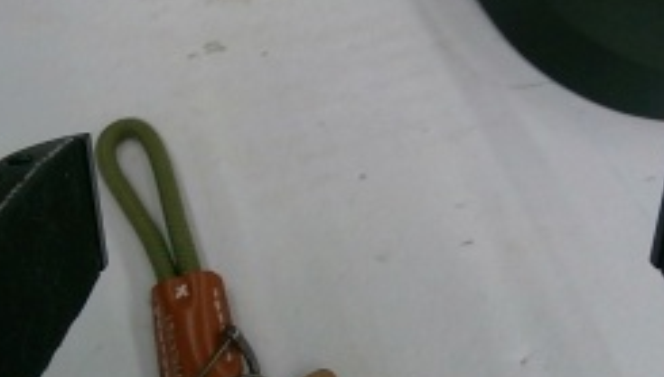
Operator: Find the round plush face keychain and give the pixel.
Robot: not in frame
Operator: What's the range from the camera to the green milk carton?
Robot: not in this picture
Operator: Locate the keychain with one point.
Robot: (188, 307)
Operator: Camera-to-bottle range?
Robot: bottle not visible
